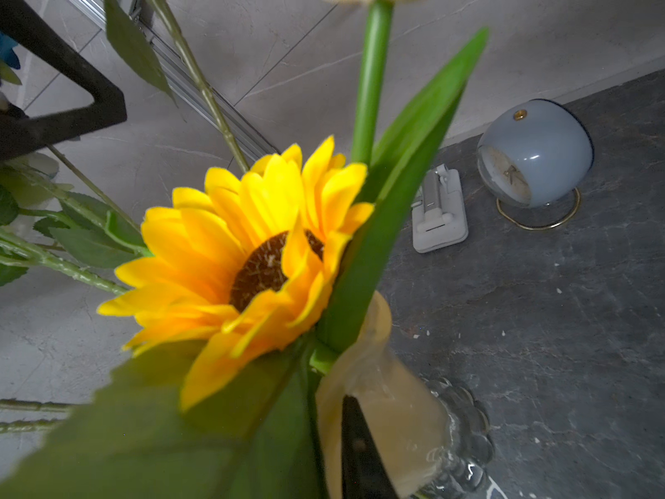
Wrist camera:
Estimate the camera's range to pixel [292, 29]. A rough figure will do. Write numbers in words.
Three hundred seventy-six millimetres
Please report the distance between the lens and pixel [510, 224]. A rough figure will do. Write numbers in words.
Three hundred six millimetres
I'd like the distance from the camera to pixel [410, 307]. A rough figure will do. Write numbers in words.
Three hundred forty-one millimetres
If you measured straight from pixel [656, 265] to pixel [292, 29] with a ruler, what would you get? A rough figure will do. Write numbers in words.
Four hundred forty-seven millimetres
